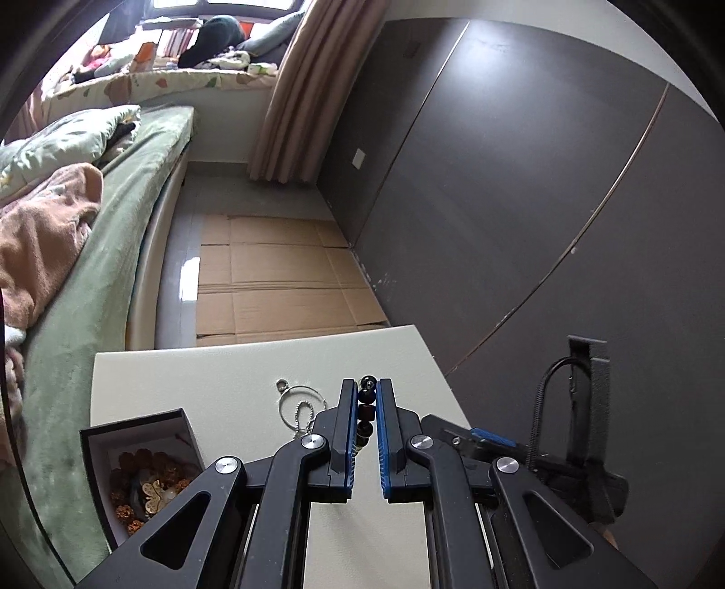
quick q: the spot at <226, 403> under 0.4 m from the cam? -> Yes.
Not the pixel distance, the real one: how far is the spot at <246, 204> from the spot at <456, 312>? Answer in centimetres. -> 111.6 cm.
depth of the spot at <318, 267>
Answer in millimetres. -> 1116 mm.
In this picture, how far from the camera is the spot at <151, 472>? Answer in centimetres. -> 15.0 cm.
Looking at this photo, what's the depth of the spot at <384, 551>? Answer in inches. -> 7.7 in.
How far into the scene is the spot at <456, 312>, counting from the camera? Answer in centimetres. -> 77.2 cm.
